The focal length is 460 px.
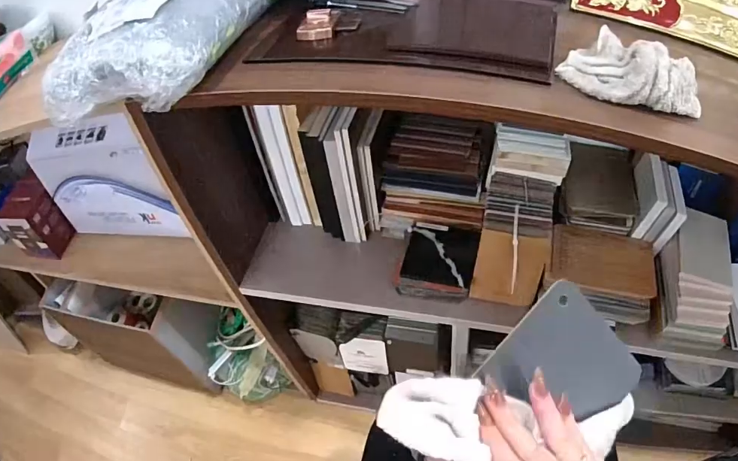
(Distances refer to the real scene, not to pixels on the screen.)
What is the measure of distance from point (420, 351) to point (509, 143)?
47.1 centimetres

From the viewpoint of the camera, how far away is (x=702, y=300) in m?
0.513

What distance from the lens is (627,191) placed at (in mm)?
631

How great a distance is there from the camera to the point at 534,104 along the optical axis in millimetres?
356

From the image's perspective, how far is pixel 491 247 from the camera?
0.590 meters

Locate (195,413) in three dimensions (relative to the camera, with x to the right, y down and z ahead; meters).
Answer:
(-0.512, 0.472, 1.165)

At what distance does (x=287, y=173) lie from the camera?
27.54 inches

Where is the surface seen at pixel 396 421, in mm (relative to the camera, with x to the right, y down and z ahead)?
(13, 107, 247)

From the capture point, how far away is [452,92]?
373 millimetres

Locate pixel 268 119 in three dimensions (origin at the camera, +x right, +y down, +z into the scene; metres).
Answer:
(-0.144, -0.157, 0.626)

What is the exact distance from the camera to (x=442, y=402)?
0.249 m

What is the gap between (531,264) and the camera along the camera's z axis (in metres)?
0.591

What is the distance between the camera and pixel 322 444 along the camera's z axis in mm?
1044
